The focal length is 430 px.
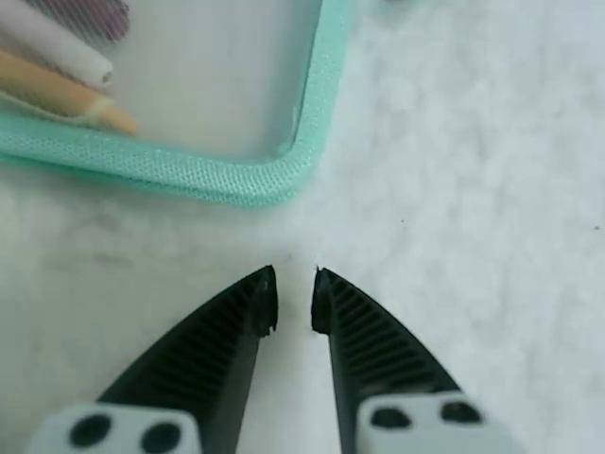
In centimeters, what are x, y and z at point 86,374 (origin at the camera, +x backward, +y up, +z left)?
(-15.2, -5.2, 8.0)

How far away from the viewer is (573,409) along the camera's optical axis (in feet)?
0.550

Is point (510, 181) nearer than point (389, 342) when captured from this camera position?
No

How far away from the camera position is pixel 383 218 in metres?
0.171

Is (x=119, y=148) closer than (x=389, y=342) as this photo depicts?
No

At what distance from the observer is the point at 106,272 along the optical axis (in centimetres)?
15.8

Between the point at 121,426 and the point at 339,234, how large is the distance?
0.354ft

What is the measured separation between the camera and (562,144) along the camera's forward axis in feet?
0.592

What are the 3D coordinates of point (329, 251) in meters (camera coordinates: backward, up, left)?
(-0.167, -0.009, -0.007)

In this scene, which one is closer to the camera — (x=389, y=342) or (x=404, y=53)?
(x=389, y=342)

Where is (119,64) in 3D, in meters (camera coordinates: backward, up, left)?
(-0.166, 0.063, 0.075)

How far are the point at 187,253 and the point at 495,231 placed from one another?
0.123 meters

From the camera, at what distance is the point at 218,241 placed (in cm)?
16.2

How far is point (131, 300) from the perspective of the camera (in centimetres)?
15.7

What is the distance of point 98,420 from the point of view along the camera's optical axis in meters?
0.077

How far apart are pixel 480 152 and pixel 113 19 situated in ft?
0.505

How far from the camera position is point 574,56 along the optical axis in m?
0.185

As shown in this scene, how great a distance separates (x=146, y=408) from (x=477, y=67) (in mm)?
176

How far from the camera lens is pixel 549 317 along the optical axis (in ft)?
0.563

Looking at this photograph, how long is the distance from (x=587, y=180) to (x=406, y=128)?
0.080m

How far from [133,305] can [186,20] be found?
0.112 m
